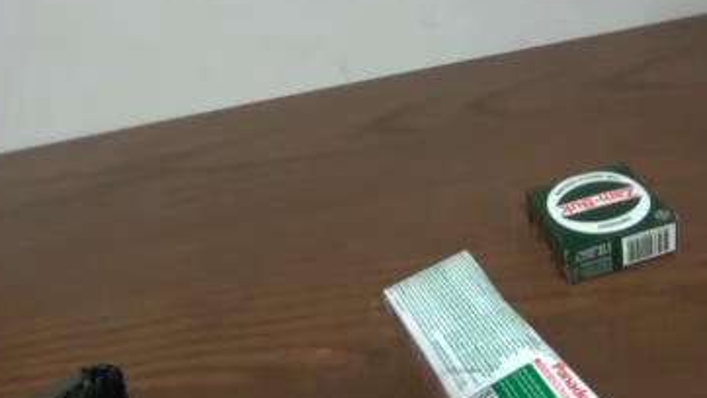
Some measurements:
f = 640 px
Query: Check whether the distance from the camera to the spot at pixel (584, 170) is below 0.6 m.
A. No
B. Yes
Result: B
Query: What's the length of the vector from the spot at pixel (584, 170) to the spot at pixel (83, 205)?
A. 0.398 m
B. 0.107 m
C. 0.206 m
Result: A
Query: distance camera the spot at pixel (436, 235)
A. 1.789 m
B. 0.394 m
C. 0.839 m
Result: B
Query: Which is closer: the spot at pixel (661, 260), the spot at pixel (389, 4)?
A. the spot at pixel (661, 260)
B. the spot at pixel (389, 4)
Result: A
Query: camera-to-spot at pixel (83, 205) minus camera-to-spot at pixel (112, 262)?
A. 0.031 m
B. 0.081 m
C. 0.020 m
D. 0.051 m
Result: B
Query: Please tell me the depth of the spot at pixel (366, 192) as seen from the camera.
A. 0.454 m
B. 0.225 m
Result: A
